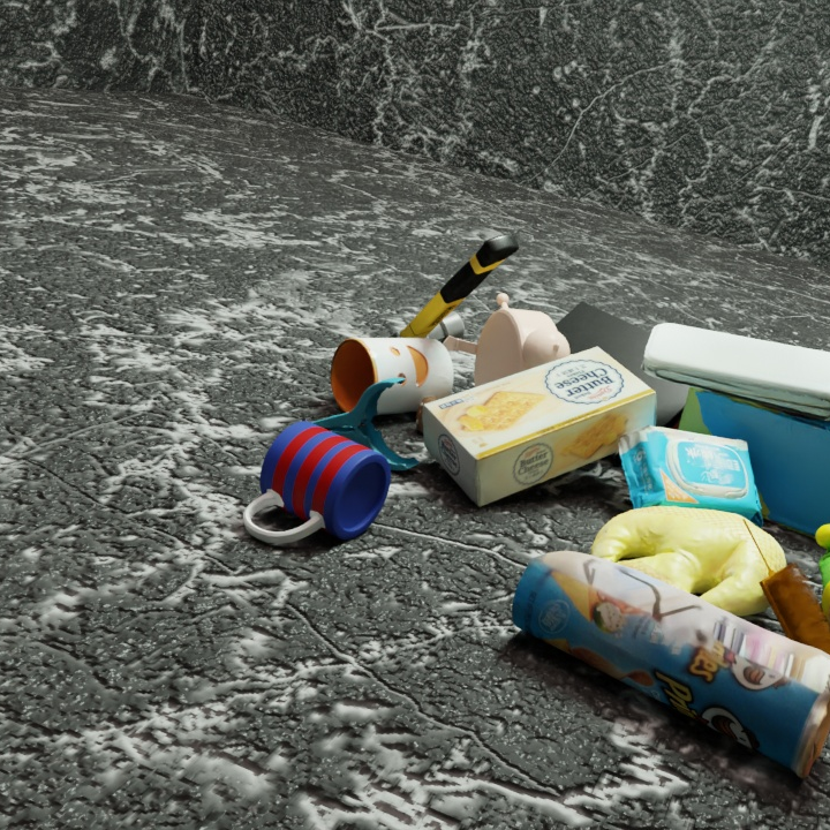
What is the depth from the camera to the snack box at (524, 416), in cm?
103.0
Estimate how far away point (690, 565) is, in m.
0.87
